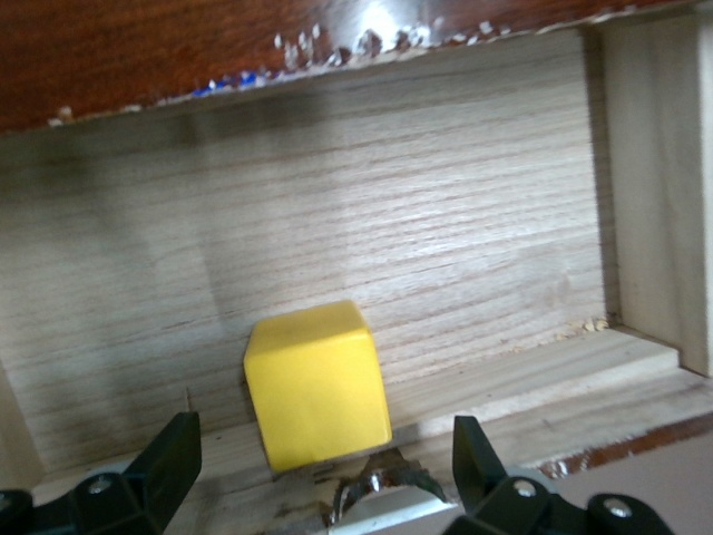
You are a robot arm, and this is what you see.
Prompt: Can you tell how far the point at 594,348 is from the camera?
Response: 9 inches or so.

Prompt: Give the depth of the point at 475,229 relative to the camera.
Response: 9 inches.

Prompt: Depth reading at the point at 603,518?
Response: Depth: 4 inches.

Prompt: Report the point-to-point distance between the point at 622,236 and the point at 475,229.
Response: Just about 3 inches.

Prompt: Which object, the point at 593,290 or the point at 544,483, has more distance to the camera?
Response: Farther: the point at 593,290

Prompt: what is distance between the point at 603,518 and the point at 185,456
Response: Close to 5 inches.

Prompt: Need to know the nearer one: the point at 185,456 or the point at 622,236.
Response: The point at 185,456 is closer to the camera.

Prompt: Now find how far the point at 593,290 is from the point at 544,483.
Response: I get 6 inches.

